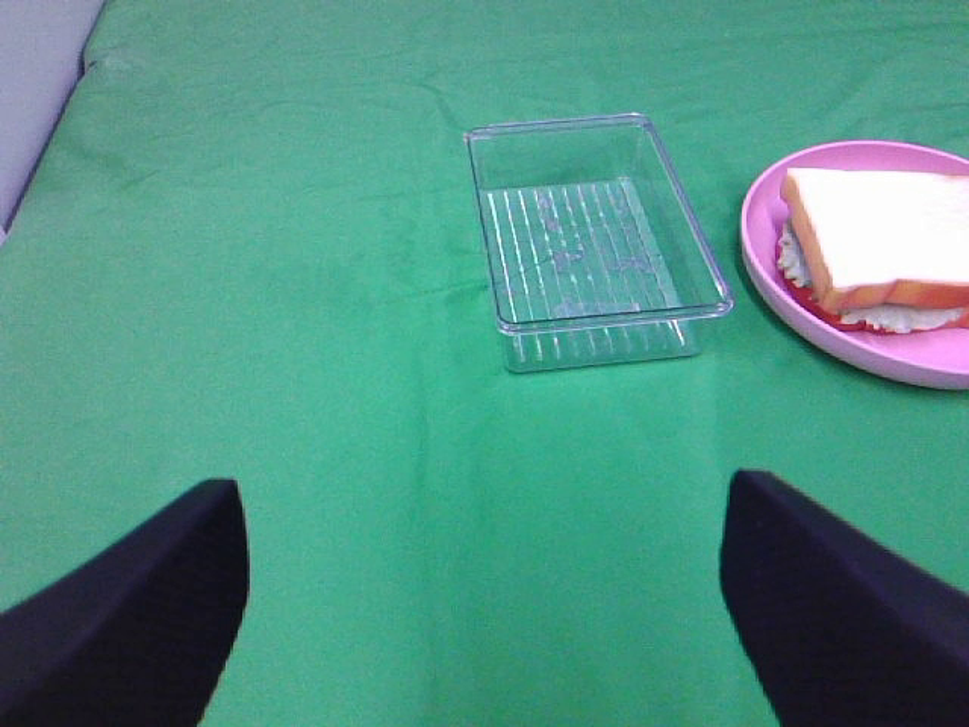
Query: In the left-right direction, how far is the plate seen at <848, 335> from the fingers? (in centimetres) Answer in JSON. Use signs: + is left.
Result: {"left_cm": -23}
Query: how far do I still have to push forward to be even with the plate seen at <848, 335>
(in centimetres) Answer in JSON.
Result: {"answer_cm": 32}
